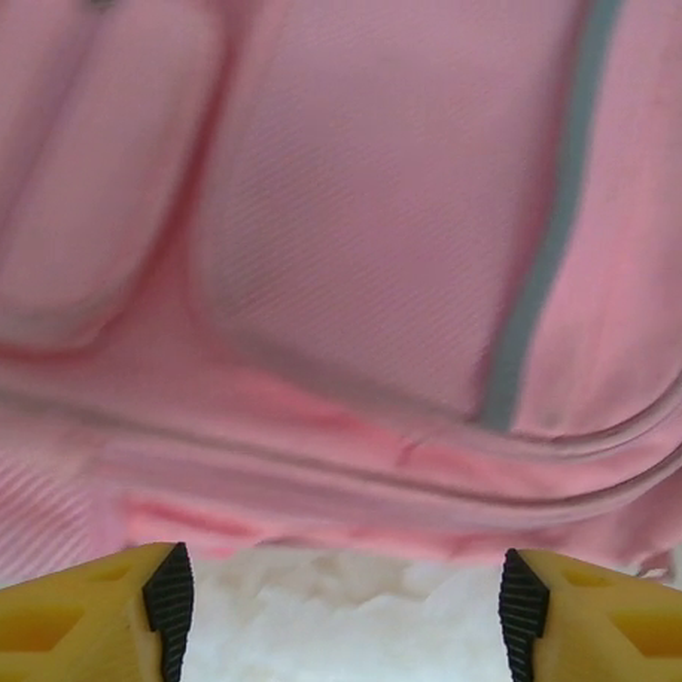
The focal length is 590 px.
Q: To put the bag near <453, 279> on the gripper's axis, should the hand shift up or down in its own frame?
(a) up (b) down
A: a
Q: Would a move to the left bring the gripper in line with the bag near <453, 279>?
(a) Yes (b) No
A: b
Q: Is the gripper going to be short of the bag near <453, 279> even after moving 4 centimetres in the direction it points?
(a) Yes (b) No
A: a
